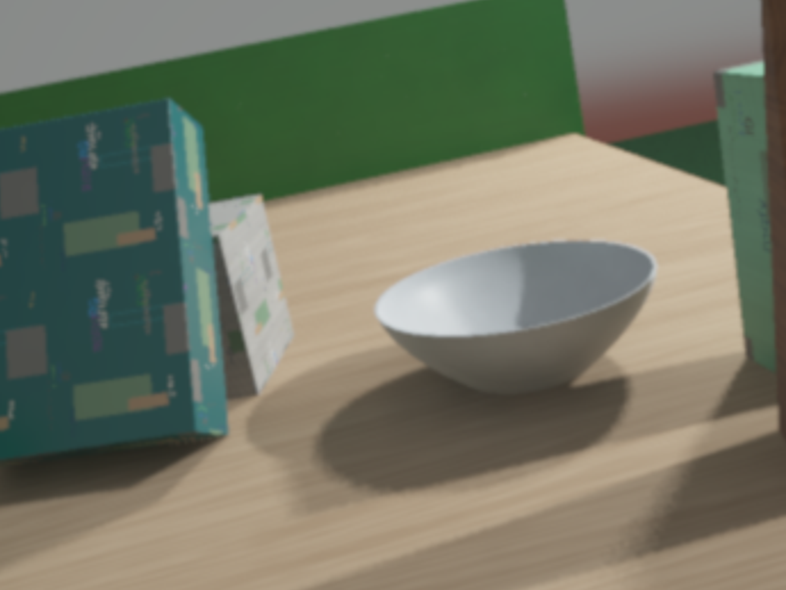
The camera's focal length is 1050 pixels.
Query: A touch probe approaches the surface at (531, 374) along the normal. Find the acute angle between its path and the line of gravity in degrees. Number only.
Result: 44
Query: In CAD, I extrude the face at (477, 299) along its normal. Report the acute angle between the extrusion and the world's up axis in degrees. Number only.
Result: 49
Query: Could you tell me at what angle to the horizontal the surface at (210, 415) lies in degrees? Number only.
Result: 90
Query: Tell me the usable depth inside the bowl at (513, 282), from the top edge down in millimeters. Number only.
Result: 36
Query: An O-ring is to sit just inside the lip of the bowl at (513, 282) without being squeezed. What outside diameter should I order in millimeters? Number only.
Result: 133
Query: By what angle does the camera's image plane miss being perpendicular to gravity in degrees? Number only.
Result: 73
